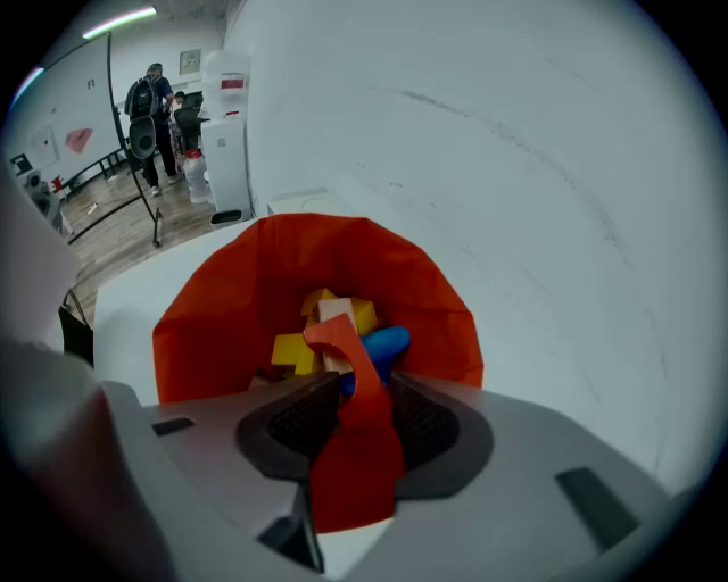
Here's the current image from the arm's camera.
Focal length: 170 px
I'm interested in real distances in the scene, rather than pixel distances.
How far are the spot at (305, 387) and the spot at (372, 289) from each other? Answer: 110 mm
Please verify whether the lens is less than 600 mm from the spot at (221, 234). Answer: Yep
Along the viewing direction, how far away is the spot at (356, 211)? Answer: 329 mm
